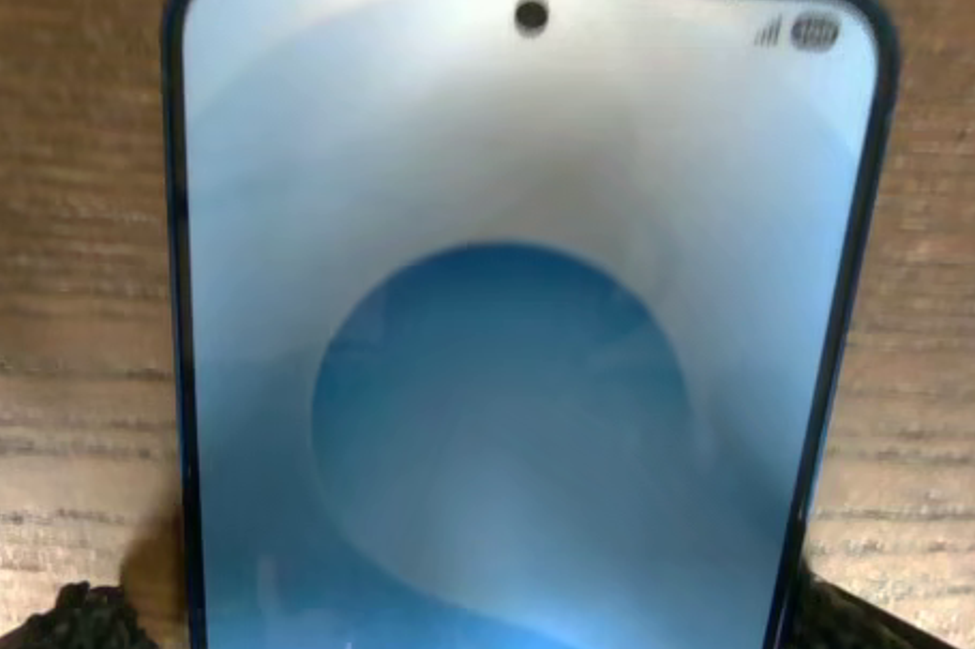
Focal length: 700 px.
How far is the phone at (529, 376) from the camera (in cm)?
8.8
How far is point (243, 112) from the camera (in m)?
0.078
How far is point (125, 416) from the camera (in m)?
0.092
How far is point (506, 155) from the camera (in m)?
0.079
